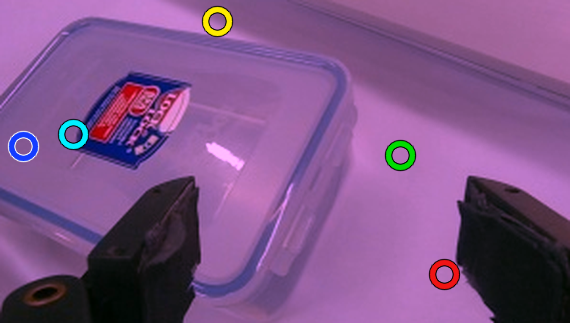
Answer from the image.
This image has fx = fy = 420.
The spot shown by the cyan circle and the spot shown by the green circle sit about 17.5 centimeters from each other.
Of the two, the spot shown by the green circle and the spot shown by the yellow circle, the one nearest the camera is the spot shown by the green circle.
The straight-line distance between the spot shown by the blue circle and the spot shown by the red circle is 22.2 centimeters.
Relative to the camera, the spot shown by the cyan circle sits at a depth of 20.9 centimeters.
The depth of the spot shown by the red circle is 19.9 centimeters.
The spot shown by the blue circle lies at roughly 21.6 centimeters from the camera.
